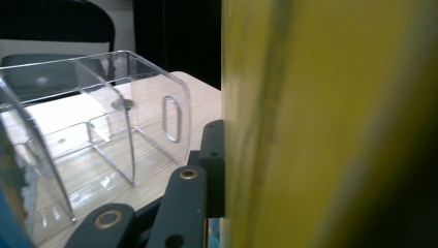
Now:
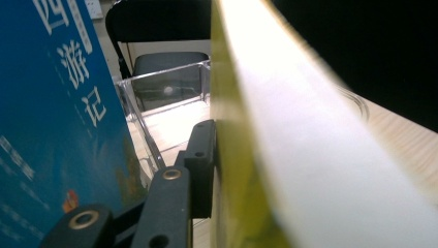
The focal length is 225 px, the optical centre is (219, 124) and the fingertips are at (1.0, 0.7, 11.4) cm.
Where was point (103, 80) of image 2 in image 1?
out of view
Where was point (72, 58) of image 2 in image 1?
out of view
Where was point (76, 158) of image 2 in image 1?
out of view
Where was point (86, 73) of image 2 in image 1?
out of view
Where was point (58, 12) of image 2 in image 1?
out of view
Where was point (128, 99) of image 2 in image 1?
[1, 88]
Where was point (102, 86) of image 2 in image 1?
out of view
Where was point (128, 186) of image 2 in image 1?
[2, 163]
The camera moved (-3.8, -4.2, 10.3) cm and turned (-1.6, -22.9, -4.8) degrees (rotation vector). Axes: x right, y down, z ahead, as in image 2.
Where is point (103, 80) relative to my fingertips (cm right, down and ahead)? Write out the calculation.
Same point in image 1: out of view, so can't triangulate
Depth by eye ≈ 17.6 cm
Right of the camera = (x − centre x) × depth / focal length = (103 − 219) × 17.6 / 225 = -9.1 cm
Down from the camera = (y − centre y) × depth / focal length = (80 − 124) × 17.6 / 225 = -3.4 cm
From the fingertips = (right, down, depth) − fingertips = (-9.1, -3.4, 17.6) − (1.0, 0.7, 11.4) = (-10.1, -4.1, 6.2) cm
Between the fingers? no
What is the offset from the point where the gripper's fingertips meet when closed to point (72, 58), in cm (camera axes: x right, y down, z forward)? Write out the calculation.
Same point in image 1: out of view, so can't triangulate
Depth by eye ≈ 14.0 cm
Right of the camera = (x − centre x) × depth / focal length = (72 − 219) × 14.0 / 225 = -9.1 cm
Down from the camera = (y − centre y) × depth / focal length = (58 − 124) × 14.0 / 225 = -4.1 cm
From the fingertips = (right, down, depth) − fingertips = (-9.1, -4.1, 14.0) − (1.0, 0.7, 11.4) = (-10.1, -4.8, 2.6) cm
Between the fingers? no
